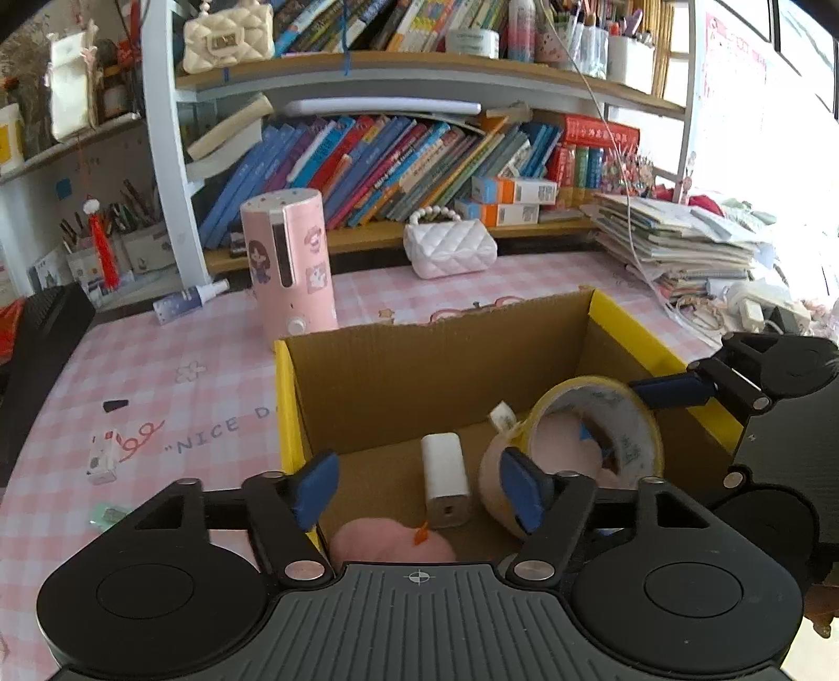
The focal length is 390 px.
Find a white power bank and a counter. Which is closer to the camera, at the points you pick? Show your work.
White power bank: pixel (444, 480), depth ≈ 23.4 cm
Counter: pixel (158, 367), depth ≈ 38.3 cm
Compare the depths: 23.4 < 38.3
Closer to the camera: white power bank
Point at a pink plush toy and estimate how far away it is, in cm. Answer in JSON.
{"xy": [391, 542], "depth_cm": 19.1}
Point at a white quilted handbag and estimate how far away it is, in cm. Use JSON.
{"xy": [451, 249], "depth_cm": 52.4}
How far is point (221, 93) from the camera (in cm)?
43.8
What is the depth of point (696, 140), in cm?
56.5
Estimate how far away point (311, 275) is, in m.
0.360
